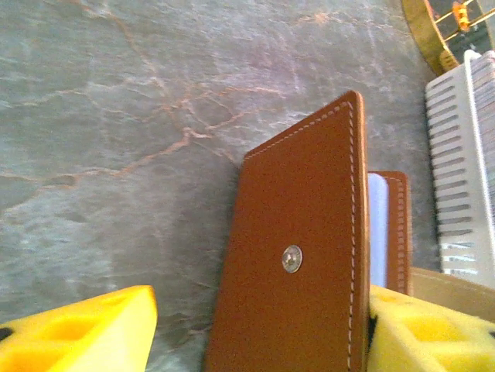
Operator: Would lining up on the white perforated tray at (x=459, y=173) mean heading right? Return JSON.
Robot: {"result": true}
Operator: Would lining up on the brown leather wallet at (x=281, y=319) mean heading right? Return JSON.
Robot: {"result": true}
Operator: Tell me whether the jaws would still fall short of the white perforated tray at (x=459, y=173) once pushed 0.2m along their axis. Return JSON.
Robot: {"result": false}
